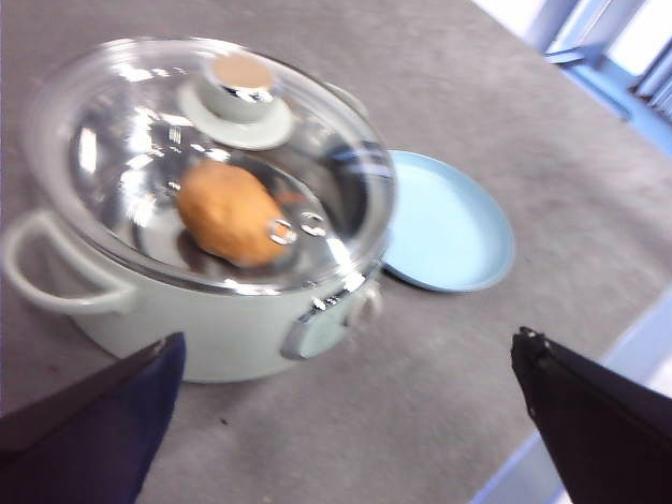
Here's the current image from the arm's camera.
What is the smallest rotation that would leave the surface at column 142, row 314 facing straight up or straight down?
approx. 89 deg
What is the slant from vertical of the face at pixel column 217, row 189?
approx. 76 deg
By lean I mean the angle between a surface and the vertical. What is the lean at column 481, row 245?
approx. 76 deg
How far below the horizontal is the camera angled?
approx. 48 deg
